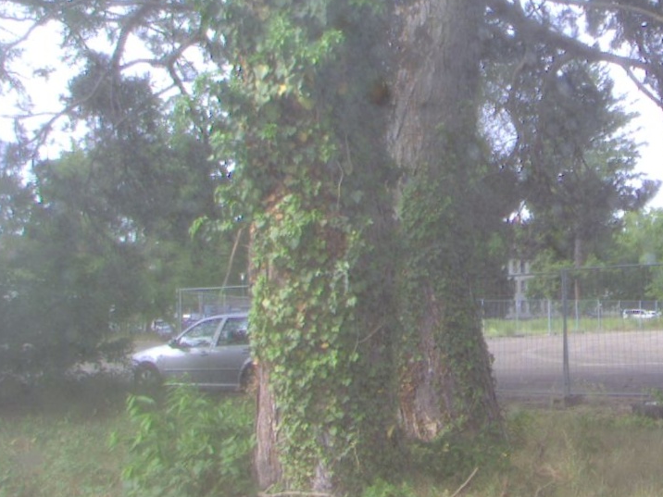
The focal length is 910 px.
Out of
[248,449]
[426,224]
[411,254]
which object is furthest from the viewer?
[426,224]

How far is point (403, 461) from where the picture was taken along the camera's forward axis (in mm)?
5063

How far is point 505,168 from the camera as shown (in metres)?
14.3

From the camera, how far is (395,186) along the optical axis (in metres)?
5.59

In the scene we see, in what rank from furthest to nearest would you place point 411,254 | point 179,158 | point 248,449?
point 179,158, point 411,254, point 248,449

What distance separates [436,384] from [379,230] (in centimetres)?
212

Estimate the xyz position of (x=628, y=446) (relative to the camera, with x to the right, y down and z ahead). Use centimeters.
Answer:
(256, 164, 749)

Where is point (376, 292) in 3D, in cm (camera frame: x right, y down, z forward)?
(25, 23, 493)

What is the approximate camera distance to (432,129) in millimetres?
7525

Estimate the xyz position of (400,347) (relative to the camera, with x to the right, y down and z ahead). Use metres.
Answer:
(0.38, 0.52, 4.94)

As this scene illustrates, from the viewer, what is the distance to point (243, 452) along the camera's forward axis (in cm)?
509

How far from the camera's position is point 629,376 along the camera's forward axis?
18727 millimetres

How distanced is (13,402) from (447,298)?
336 inches

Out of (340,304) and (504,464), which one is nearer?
(340,304)

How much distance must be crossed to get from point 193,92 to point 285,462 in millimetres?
1870

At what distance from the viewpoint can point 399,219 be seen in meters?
5.40

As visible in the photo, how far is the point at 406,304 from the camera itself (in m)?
5.00

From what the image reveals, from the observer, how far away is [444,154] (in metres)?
7.43

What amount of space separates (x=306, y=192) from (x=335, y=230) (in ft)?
0.78

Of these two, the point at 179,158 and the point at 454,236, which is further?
the point at 179,158

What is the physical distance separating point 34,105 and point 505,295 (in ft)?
23.4

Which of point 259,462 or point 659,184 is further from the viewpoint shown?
point 659,184

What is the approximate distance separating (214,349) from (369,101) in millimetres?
10091
